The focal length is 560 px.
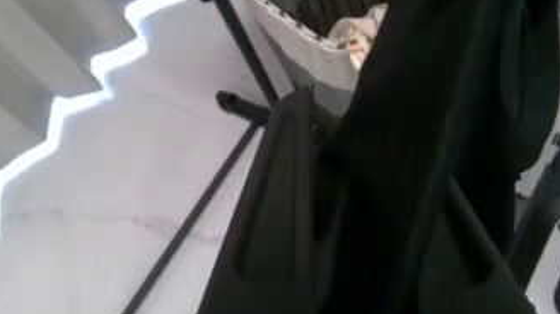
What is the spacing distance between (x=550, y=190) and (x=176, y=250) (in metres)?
0.89

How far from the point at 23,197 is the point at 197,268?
488 millimetres

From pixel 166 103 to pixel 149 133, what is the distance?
90 millimetres

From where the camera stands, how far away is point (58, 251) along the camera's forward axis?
4.025ft

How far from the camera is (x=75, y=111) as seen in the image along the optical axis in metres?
1.40

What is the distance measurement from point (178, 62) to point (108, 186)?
0.35m

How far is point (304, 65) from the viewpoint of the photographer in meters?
0.88

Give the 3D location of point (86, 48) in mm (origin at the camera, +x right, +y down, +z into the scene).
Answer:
(-494, -277, 1410)

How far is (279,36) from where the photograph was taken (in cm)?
86.2

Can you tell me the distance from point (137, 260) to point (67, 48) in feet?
1.86

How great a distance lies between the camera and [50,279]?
120.0 cm

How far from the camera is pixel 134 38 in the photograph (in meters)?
1.47

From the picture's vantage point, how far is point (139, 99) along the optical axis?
1.38 m

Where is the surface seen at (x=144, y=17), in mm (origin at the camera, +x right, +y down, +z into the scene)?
(-366, -375, 1483)

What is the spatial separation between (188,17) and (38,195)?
576 mm

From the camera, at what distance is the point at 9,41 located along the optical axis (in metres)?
1.25

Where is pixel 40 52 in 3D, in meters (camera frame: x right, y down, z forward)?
(-0.570, -0.250, 1.314)

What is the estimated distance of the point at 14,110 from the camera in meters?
1.32

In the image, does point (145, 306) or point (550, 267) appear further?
point (145, 306)
